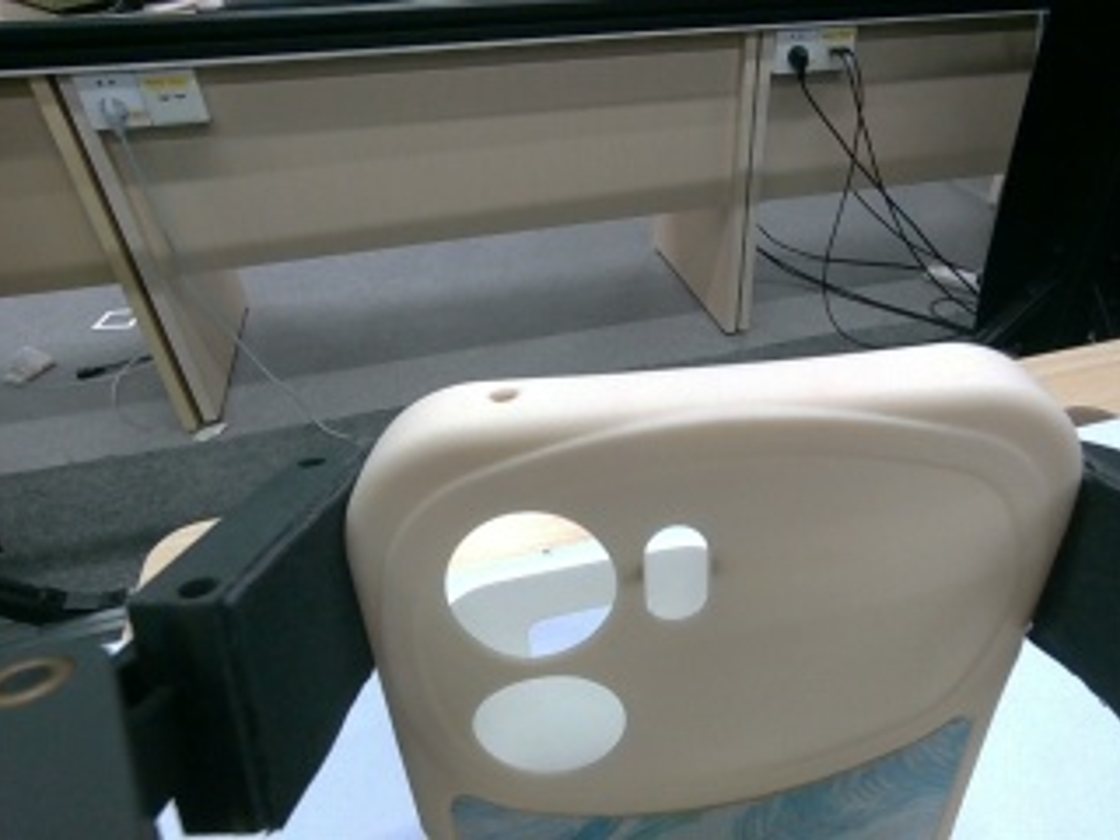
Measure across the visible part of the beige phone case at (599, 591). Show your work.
True size ≈ 7.8 cm
Opposite edges: (358, 591), (1041, 591)
Apparent size = 1041 − 358 = 683 px
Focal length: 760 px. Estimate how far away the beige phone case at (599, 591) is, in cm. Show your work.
Distance from the camera = focal length × true size ÷ apparent size = 760 × 7.8 ÷ 683 = 8.7 cm
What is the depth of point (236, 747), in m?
0.065
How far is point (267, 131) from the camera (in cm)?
133.8
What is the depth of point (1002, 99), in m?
1.702
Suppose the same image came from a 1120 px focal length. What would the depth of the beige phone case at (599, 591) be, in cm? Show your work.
Distance from the camera = focal length × true size ÷ apparent size = 1120 × 7.8 ÷ 683 = 12.8 cm
